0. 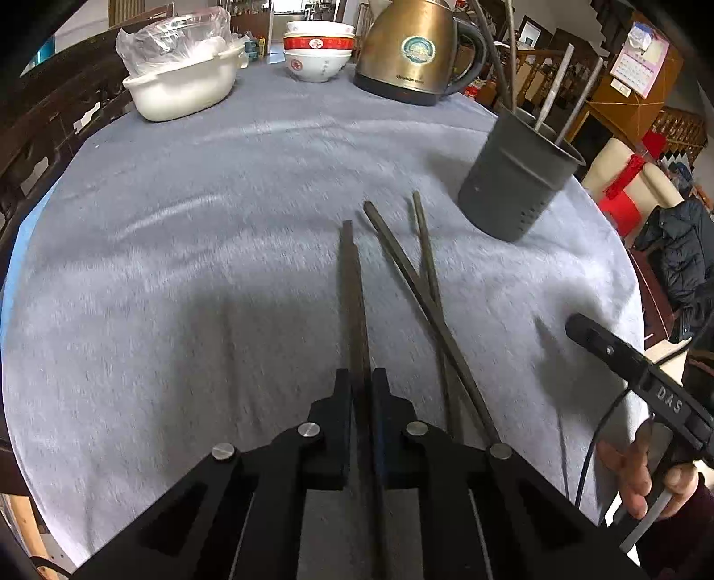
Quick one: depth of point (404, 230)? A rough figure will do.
19 centimeters
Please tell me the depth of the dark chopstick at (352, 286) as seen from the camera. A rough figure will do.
16 centimeters
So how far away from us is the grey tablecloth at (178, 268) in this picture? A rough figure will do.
15 centimeters
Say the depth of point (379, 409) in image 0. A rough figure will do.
9 centimeters
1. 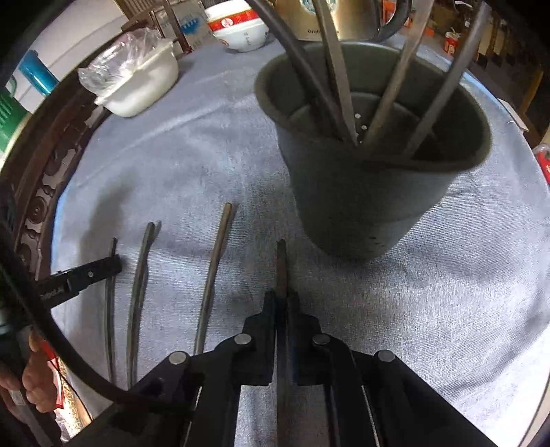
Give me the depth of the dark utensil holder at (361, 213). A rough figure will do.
7 centimeters
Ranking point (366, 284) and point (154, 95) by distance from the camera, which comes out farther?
point (154, 95)
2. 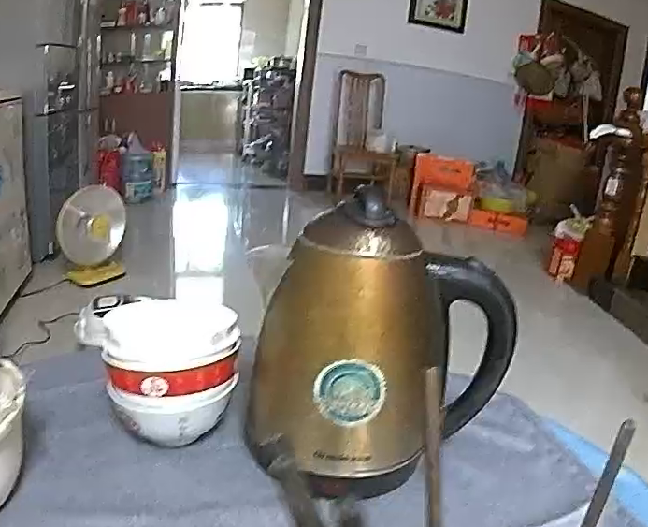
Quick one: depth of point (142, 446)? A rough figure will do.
47 centimeters
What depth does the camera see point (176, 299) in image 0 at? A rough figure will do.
14 centimeters
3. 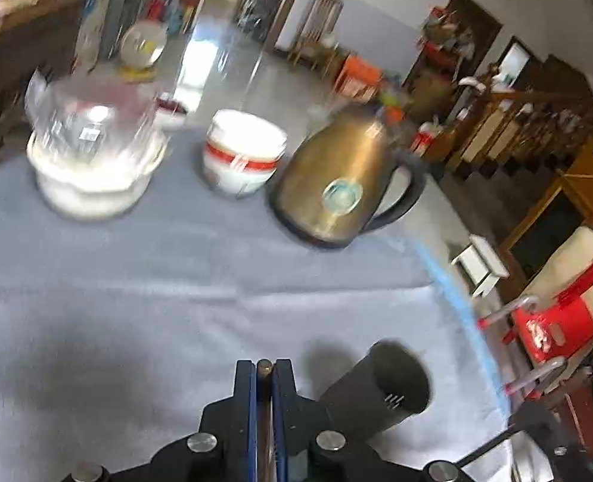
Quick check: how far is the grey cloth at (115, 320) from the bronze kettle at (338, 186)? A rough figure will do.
33 centimeters
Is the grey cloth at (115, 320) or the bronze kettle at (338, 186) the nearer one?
the grey cloth
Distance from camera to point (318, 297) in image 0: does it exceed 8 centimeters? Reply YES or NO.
YES
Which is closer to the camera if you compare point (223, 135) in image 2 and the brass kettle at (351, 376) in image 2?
the brass kettle at (351, 376) in image 2
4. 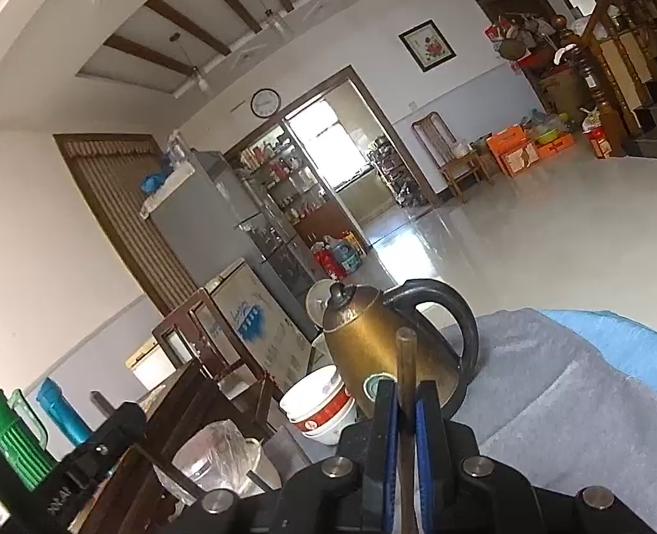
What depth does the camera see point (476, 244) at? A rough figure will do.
269 centimeters
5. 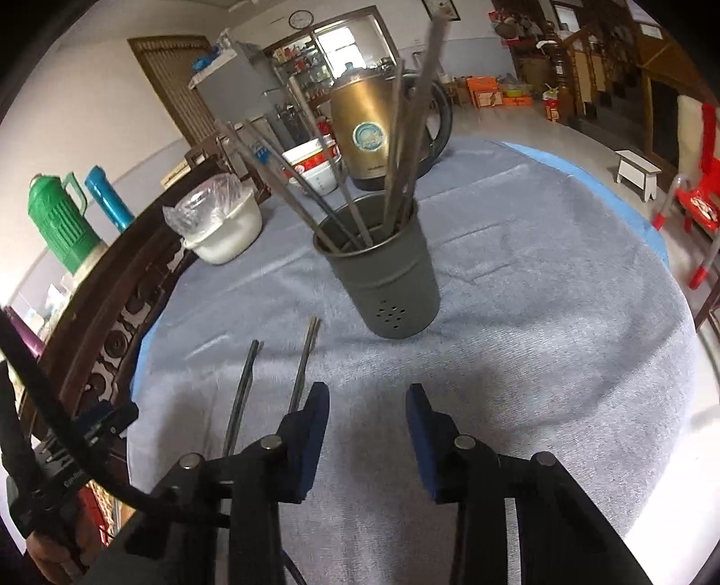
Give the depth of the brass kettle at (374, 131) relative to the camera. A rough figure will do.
36 centimeters
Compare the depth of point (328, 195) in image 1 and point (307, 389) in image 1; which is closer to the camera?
point (328, 195) in image 1
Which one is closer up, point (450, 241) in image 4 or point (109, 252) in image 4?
point (109, 252) in image 4
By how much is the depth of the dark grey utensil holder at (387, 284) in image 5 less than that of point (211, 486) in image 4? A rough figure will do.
32 centimeters
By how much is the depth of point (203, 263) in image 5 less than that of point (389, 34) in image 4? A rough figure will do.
345 centimeters
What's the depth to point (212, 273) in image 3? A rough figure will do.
43 centimeters
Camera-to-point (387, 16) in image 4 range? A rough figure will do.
393 centimeters
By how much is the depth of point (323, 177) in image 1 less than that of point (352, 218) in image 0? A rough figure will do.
13 centimeters
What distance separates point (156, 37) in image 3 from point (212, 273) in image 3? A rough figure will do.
232 centimeters
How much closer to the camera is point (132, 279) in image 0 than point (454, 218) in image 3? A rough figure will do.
252 centimeters
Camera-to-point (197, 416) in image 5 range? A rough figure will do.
27 centimeters
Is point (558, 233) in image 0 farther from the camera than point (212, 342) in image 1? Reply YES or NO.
YES
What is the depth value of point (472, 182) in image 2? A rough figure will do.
419 centimeters
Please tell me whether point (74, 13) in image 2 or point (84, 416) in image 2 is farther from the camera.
point (74, 13) in image 2
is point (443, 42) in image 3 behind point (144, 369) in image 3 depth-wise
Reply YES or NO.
YES
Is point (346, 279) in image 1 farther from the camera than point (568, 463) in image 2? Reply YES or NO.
NO
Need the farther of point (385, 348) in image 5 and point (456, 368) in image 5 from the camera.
point (385, 348) in image 5
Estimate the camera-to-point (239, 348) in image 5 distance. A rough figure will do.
32 centimeters
